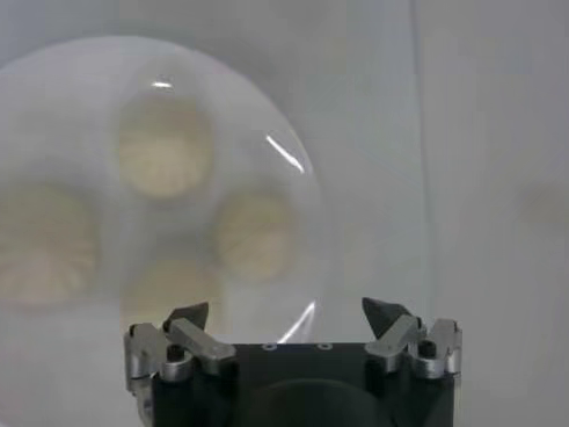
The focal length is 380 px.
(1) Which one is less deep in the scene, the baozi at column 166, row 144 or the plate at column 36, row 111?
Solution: The plate
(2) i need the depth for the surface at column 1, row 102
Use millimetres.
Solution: 246 mm
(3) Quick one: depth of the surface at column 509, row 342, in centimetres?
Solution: 42.0 cm
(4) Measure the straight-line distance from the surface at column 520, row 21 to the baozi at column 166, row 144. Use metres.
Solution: 0.382 m
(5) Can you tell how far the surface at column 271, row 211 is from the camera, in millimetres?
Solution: 361 mm
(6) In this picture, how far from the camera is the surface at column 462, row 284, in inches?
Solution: 18.3 in
